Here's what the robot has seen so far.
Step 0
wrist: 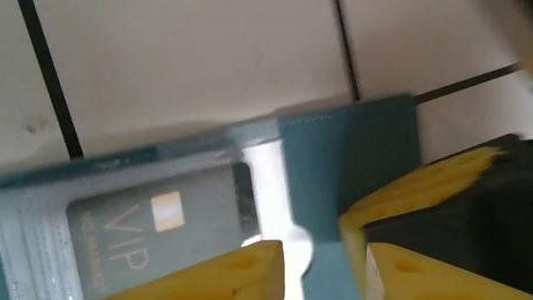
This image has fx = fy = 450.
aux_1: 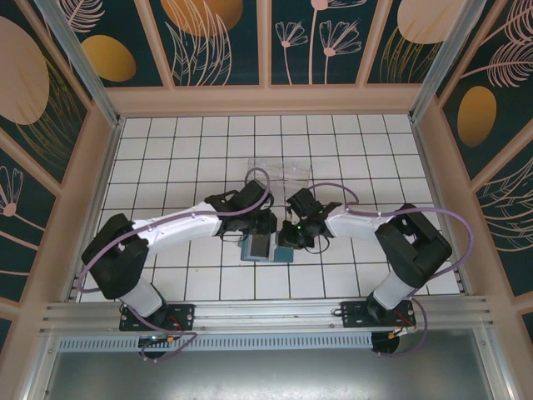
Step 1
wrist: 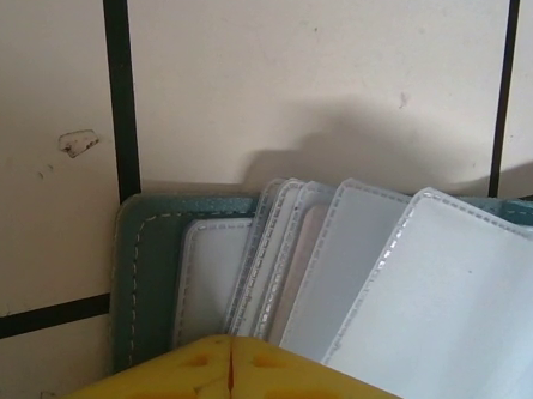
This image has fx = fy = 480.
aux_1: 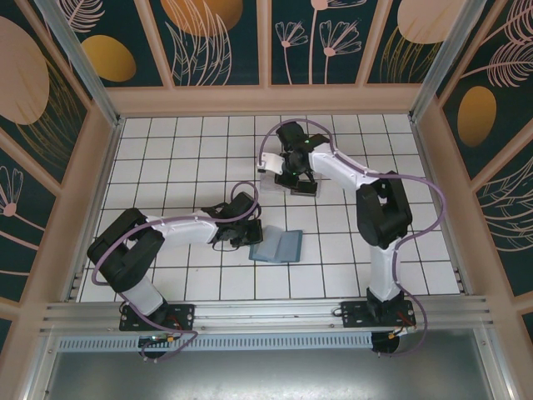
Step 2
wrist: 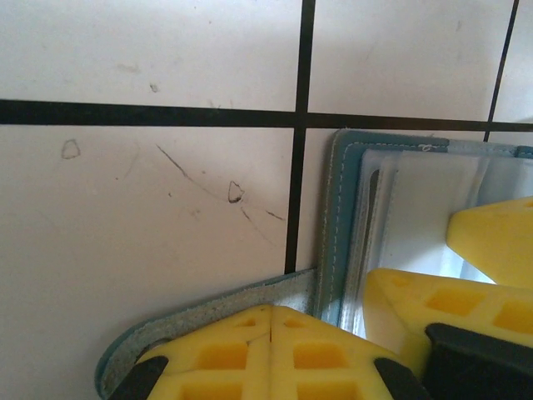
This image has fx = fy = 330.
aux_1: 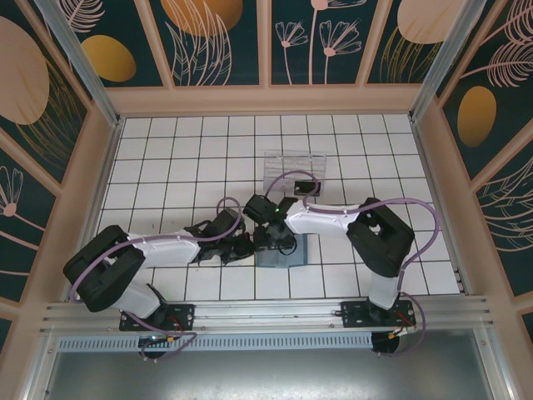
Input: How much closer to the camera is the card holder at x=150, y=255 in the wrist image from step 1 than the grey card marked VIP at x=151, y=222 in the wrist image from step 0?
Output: 5.3 centimeters
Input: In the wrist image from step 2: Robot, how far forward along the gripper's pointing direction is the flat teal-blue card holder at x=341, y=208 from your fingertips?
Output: 1.5 centimeters
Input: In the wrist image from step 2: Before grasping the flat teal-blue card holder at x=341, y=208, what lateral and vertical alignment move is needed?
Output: 2.0 centimeters to the right, 2.9 centimeters up
